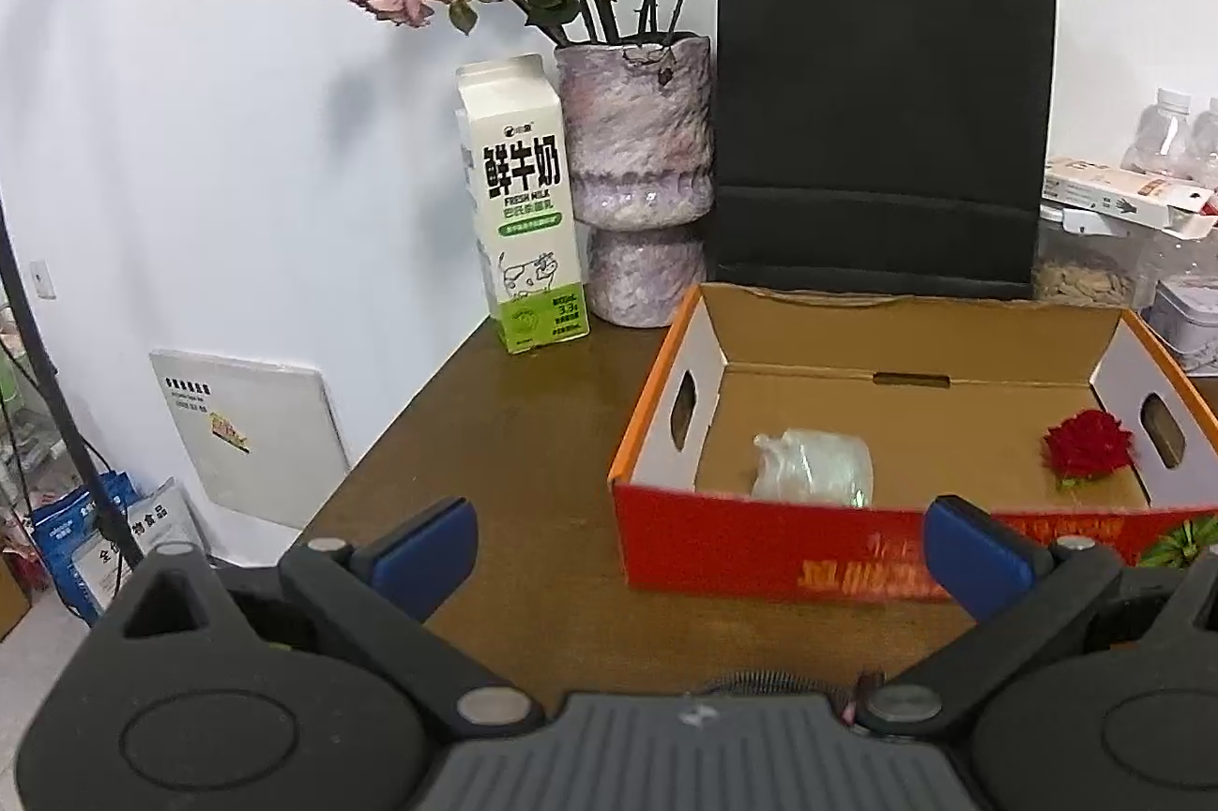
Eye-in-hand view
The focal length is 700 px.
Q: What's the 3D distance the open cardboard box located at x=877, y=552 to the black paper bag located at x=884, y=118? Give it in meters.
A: Estimated: 0.330 meters.
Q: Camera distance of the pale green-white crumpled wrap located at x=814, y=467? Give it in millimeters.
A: Somewhere near 342 millimeters.
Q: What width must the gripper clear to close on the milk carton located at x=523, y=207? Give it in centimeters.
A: Something like 7.7 centimeters.
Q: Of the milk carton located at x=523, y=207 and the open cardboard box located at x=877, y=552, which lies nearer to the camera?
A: the open cardboard box
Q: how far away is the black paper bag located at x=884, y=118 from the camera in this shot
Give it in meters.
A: Roughly 0.498 meters.
